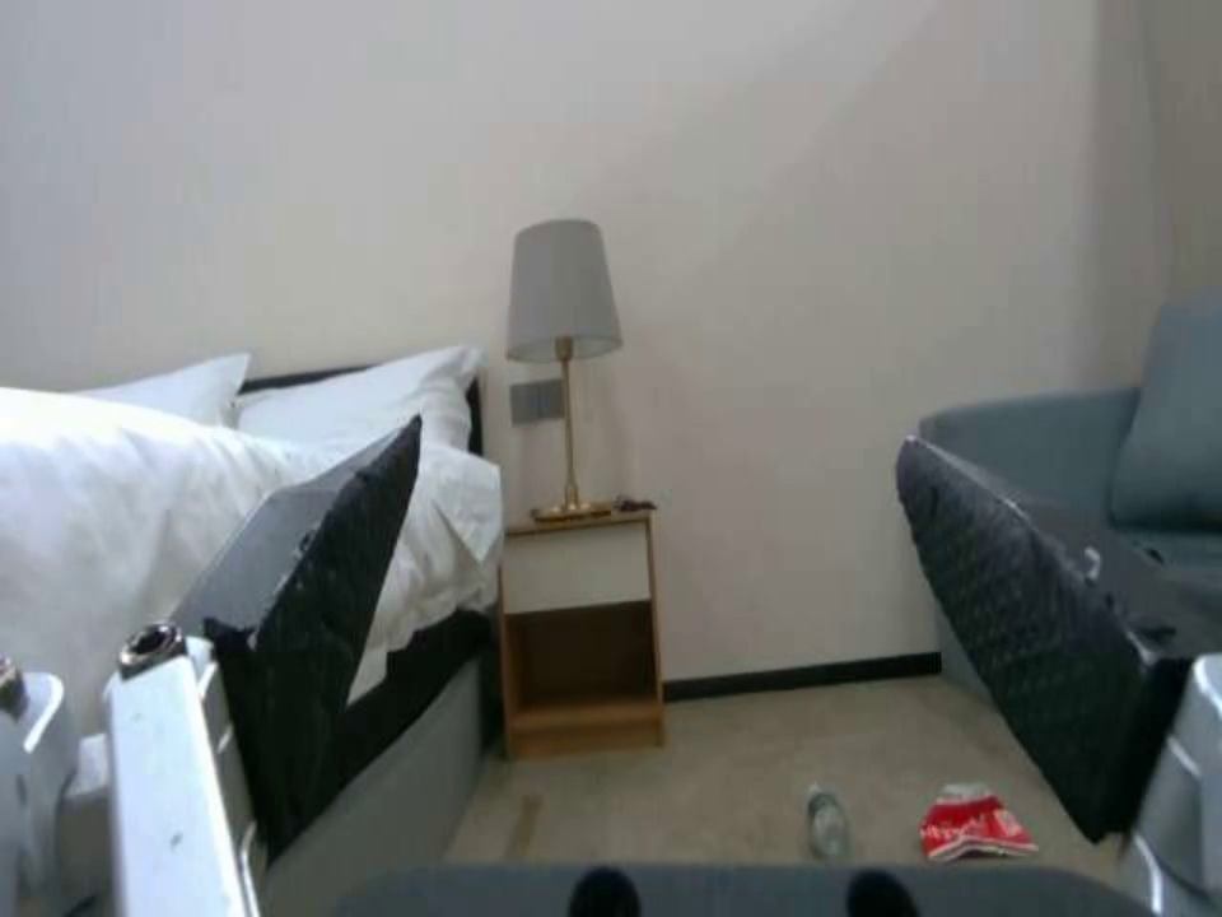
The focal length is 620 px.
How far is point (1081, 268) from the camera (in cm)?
186.3
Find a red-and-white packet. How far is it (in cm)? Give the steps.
Pixel: (975, 822)
Edges: (919, 826), (1016, 818)
Size in the image = sqrt((1016 - 919)**2 + (826 - 818)**2) = 97 px
Physical size ~ 15.1 cm
Distance = focal length * physical size / size in the image = 620 * 15.1 / 97 = 96.5 cm
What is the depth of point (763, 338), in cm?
191.9
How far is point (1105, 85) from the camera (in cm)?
189.3
